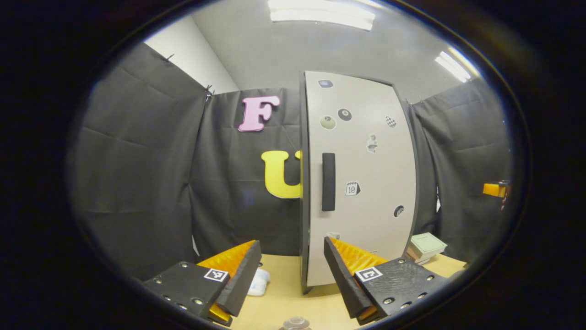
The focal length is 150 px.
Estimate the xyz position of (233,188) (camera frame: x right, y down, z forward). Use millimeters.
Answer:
(-380, 157, 879)

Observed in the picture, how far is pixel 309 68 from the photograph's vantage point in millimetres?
1826

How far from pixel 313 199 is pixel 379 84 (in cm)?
54.6

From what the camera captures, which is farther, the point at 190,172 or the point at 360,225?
the point at 190,172

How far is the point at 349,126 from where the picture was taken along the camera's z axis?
0.356 m

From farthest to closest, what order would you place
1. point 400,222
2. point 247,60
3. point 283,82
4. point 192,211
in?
point 283,82 → point 247,60 → point 192,211 → point 400,222

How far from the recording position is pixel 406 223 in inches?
11.97

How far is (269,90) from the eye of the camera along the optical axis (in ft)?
3.429

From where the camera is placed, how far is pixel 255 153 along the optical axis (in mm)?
922

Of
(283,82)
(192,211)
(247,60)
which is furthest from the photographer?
(283,82)

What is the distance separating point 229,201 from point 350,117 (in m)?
0.874

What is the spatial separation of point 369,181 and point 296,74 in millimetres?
2471

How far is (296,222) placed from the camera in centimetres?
82.8

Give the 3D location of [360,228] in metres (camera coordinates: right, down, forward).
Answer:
(0.171, 0.173, 0.310)

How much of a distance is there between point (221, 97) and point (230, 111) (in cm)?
22.9

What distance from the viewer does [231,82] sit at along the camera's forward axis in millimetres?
1997

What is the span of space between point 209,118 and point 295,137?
0.710 metres

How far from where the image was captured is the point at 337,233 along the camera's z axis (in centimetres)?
31.1

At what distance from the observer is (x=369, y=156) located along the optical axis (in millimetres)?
339

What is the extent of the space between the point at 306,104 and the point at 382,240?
497 millimetres

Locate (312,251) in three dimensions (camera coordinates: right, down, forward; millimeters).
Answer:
(51, 240, 310)

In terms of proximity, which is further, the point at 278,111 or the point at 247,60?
the point at 247,60

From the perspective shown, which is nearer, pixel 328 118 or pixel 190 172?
pixel 328 118
